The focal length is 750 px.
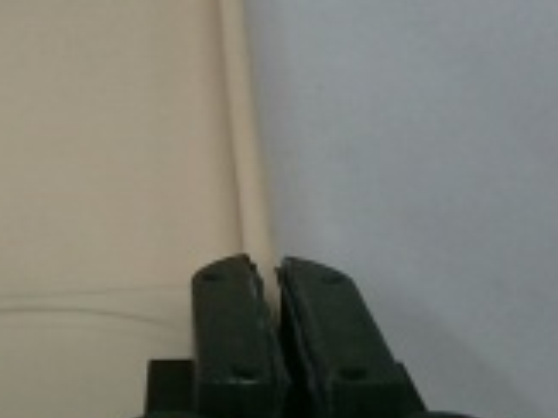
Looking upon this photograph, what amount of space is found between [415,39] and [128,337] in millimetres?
82

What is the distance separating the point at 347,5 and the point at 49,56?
0.193ft

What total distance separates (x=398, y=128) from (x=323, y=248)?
0.092ft

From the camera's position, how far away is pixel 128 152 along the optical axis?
12.6 cm

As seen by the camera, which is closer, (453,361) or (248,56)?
(453,361)

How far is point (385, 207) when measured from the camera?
0.421 ft

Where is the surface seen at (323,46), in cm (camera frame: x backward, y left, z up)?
(-14.7, -0.8, 3.1)

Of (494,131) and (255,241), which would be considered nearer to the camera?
(255,241)

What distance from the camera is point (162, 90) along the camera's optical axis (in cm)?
13.5

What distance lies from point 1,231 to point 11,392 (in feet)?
0.094

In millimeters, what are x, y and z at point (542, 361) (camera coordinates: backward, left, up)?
(-114, -39, -23)

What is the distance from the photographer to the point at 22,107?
0.133 m

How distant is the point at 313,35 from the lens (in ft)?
0.486

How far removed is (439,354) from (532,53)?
0.209 ft

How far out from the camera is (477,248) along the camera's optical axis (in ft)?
0.408

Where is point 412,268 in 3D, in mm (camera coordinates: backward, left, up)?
(-122, -21, -10)

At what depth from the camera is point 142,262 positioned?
0.365 feet

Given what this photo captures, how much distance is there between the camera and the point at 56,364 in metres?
0.101

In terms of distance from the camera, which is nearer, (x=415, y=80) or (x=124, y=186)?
(x=124, y=186)

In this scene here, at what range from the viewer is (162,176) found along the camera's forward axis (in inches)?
4.81
